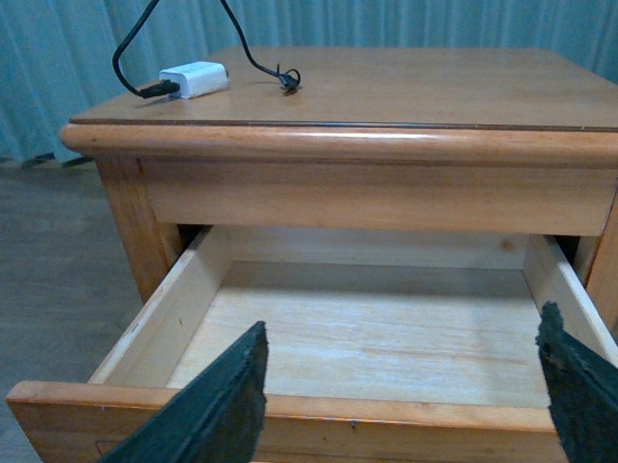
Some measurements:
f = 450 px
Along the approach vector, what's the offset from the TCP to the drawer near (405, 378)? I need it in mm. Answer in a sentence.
The gripper's remaining advance to be level with the drawer near (405, 378) is 190 mm.
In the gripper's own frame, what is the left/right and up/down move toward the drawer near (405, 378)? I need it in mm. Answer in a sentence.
For the TCP to aim directly at the drawer near (405, 378), the required in-plane correction is 30 mm to the right and 227 mm down.
